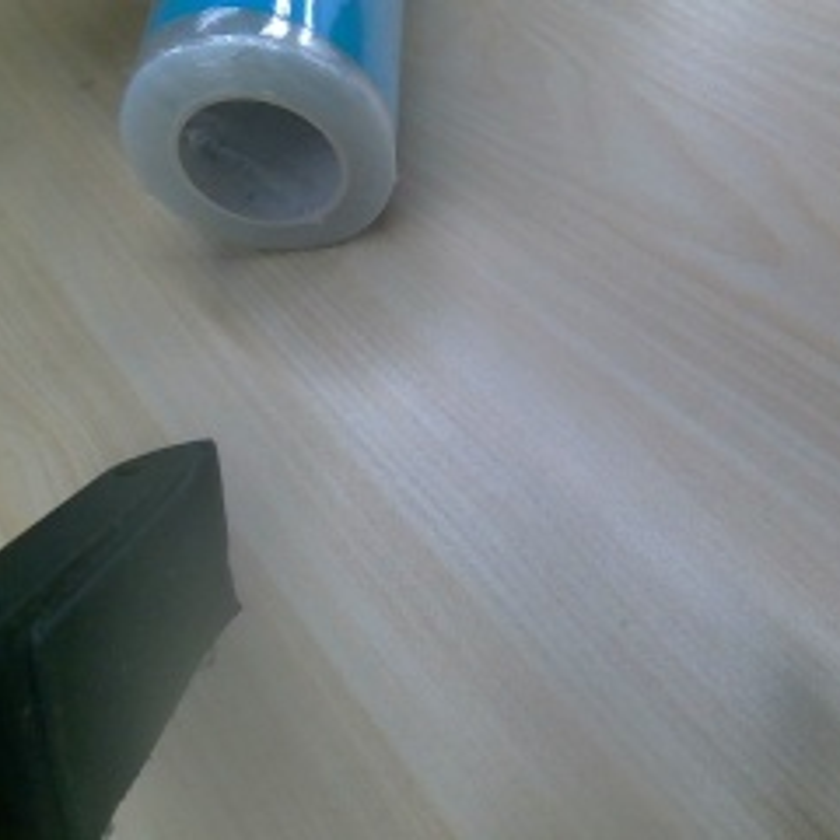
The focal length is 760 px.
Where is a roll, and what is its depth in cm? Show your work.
Pixel: (264, 85)
Opposite edges: (120, 124), (393, 124)
Span in the image = 393 − 120 = 273 px
True span ≈ 5.9 cm
Distance from the camera = focal length × true span / span in the image = 760 × 5.9 / 273 = 16.4 cm
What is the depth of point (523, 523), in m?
0.154
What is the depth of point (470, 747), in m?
0.135
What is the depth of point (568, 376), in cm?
17.0
